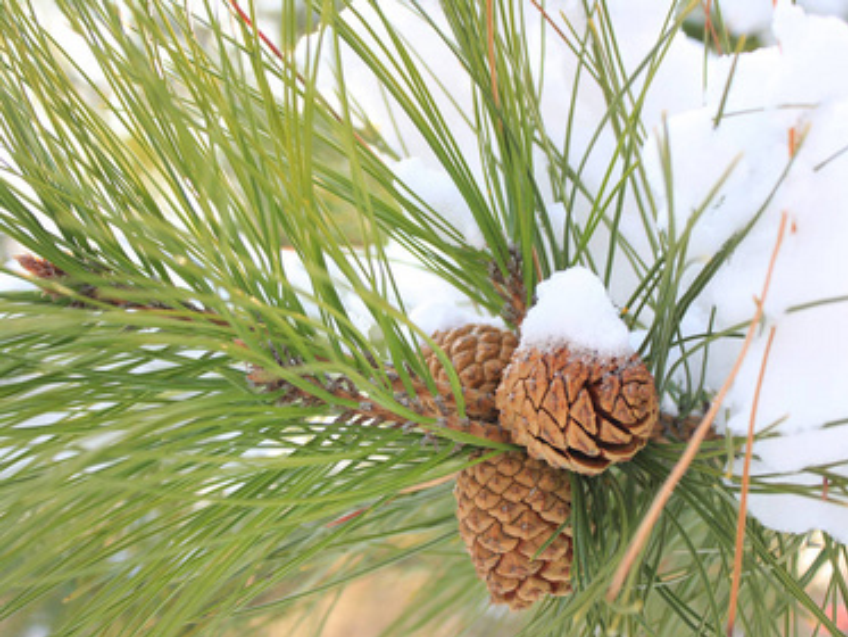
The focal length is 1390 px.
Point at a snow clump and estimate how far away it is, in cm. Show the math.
Location: (576, 317)
Opposite edges: (537, 301), (628, 337)
Apparent span = sqrt((628 - 537)^2 + (337 - 301)^2) = 98 px
Physical span: about 2.9 cm
Distance from the camera = focal length * physical span / apparent span = 1390 * 2.9 / 98 = 41.1 cm
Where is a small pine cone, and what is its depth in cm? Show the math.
Location: (578, 408)
Opposite edges: (499, 394), (658, 417)
Apparent span = sqrt((658 - 499)^2 + (417 - 394)^2) = 161 px
Physical span: about 4.7 cm
Distance from the camera = focal length * physical span / apparent span = 1390 * 4.7 / 161 = 40.6 cm
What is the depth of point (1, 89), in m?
0.393
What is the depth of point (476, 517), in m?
0.436
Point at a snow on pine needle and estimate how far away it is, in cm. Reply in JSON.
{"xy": [812, 294], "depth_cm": 37.1}
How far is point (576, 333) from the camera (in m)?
0.406
